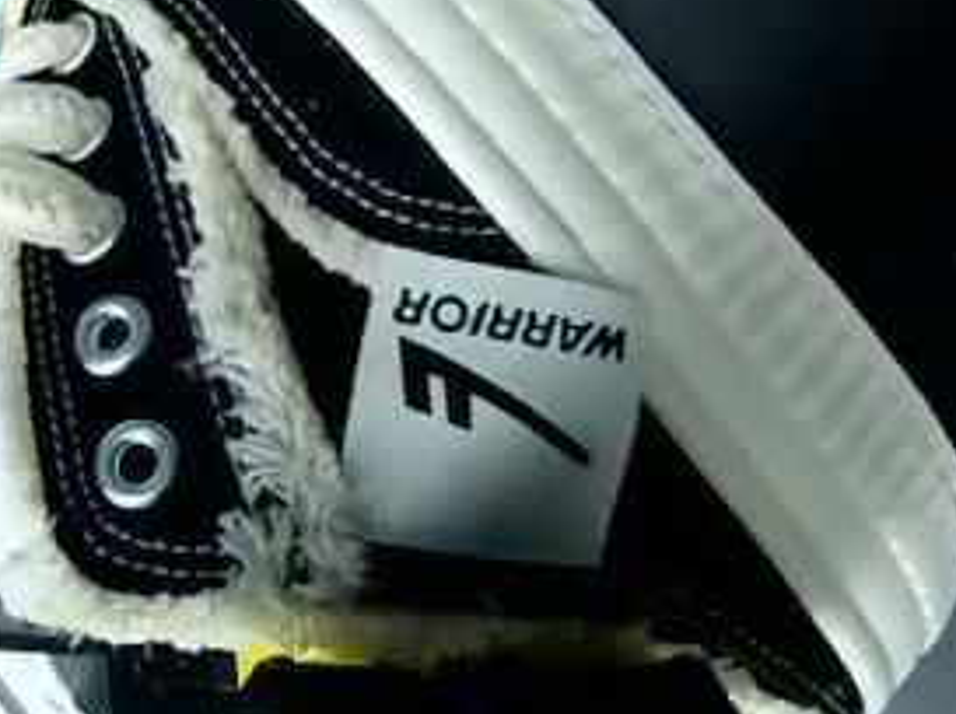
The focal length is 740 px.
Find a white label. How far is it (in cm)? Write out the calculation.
Pixel: (495, 407)
Opposite edges: (468, 553), (519, 271)
Apparent span = sqrt((519 - 468)^2 + (553 - 271)^2) = 287 px
Real span: about 3.2 cm
Depth = focal length * real span / apparent span = 740 * 3.2 / 287 = 8.3 cm
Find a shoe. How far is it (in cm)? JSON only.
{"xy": [299, 85], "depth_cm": 9.4}
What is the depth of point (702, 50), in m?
0.090
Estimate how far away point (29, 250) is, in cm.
9.4
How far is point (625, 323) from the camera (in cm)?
8.3
